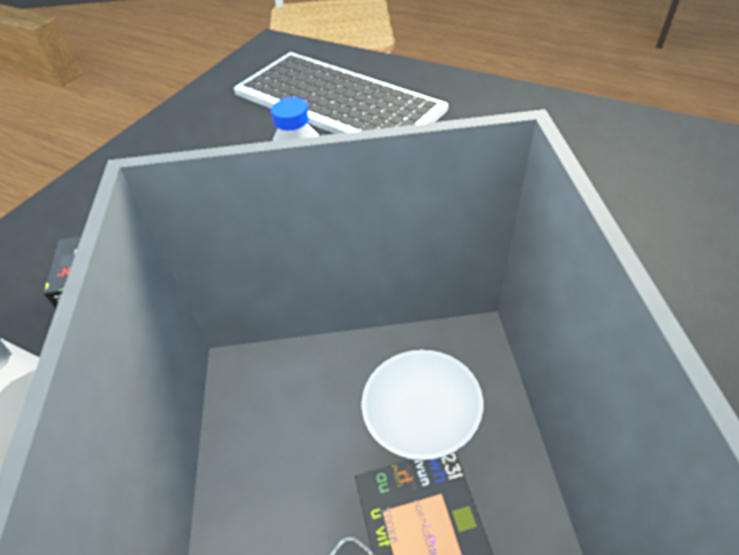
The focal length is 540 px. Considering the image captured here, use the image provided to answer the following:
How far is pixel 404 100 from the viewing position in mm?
760

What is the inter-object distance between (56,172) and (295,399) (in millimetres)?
2178

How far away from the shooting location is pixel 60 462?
24.9cm

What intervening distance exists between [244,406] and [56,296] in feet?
0.67

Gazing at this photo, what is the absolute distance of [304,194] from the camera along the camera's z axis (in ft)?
1.28

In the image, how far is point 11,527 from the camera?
0.693 ft

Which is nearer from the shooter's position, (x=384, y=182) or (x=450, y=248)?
(x=384, y=182)

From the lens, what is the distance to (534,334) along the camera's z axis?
0.43 meters

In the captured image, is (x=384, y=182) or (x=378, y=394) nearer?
(x=384, y=182)

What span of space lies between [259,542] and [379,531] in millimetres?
98

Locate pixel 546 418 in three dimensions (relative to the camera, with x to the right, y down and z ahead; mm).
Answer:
(139, 110, 425)

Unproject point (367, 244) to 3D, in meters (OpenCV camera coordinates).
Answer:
(-0.001, -0.027, 0.436)

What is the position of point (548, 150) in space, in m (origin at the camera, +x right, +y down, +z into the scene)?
(0.117, -0.083, 0.349)

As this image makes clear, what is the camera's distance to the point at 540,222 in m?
0.38

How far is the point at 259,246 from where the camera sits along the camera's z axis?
0.42 meters

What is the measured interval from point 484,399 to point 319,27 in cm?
178.4

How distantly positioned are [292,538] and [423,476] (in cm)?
10.9

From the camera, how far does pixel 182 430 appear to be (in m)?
0.42

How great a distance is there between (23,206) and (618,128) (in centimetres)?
78.2

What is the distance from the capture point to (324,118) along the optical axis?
747mm
